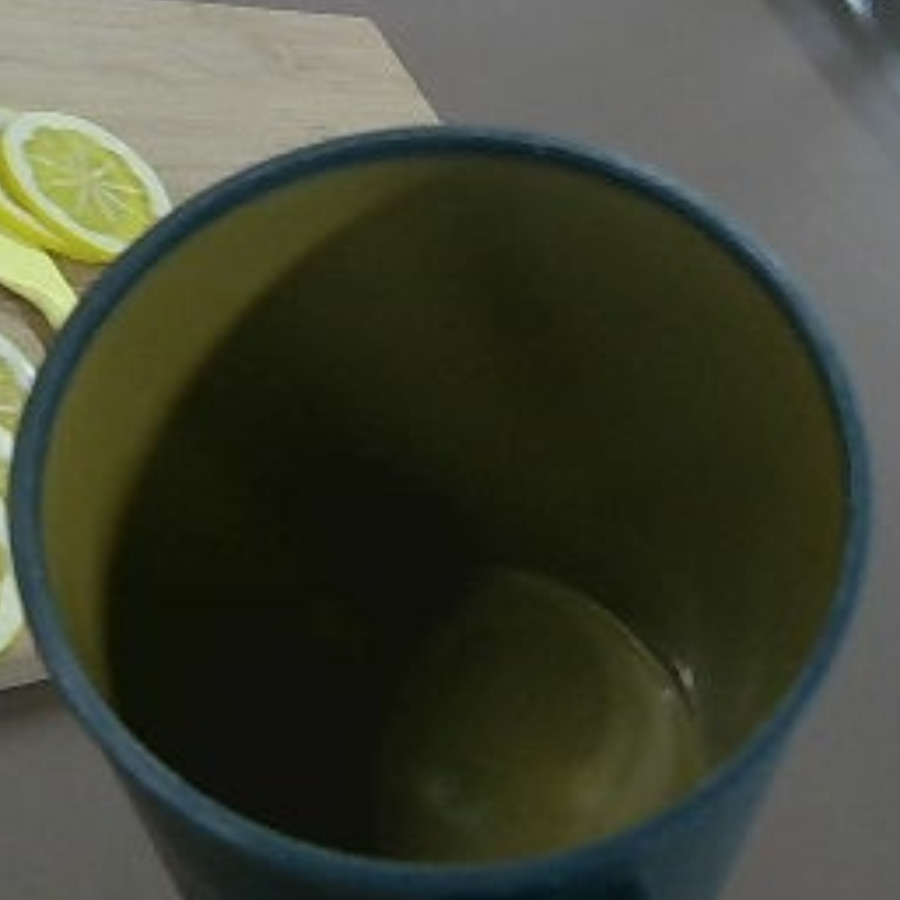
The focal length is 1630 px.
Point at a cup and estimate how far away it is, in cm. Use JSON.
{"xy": [442, 457], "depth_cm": 20.6}
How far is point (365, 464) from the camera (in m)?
0.205
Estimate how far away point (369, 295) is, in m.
0.189
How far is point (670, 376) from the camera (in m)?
0.183
